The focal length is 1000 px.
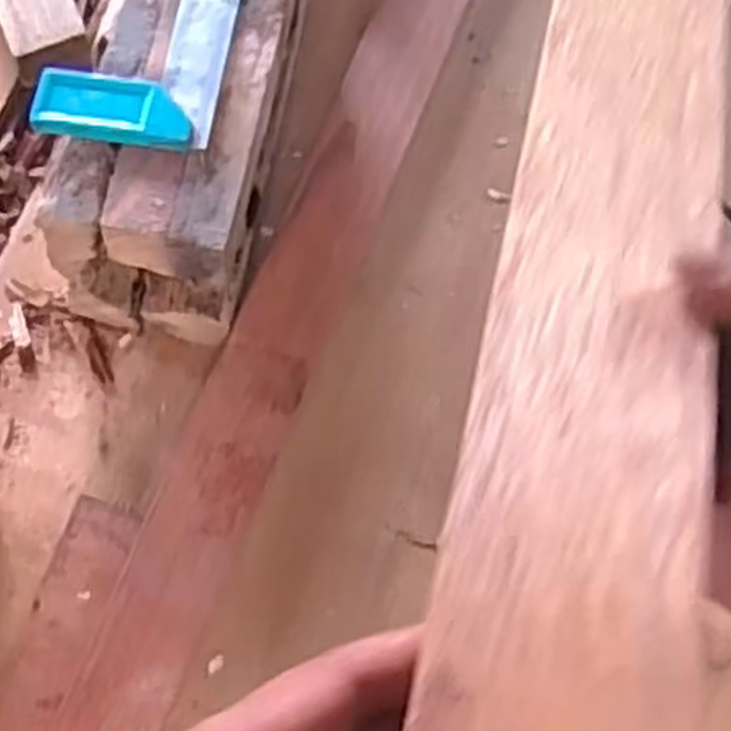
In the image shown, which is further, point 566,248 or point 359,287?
point 359,287

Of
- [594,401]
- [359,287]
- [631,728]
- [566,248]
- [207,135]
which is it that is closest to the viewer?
[631,728]

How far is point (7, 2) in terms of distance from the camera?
0.774 m

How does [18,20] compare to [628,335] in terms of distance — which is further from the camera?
[18,20]

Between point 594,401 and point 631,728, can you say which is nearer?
point 631,728

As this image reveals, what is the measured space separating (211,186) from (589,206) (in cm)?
33.3

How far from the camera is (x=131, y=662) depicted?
60.1 centimetres

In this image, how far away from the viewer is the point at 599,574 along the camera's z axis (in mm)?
244

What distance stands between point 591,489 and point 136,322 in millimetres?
506

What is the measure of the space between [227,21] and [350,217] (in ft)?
0.507

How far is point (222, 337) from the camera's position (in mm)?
710

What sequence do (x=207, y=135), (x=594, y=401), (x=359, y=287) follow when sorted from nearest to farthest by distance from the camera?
(x=594, y=401), (x=207, y=135), (x=359, y=287)

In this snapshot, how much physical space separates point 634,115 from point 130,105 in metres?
0.354

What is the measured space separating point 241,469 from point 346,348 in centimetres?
11.2

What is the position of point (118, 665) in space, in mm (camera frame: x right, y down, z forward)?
(-156, 190, 599)

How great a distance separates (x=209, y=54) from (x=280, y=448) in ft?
0.837

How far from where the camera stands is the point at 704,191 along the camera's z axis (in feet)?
1.145

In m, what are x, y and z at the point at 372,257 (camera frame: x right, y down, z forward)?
(0.002, -0.073, 0.723)

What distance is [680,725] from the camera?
221mm

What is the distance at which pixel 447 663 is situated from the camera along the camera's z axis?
0.221 metres

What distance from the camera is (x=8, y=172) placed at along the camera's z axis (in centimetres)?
76.7

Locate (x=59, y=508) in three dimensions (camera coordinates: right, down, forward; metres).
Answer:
(-0.212, 0.098, 0.662)

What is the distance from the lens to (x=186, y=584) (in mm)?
624
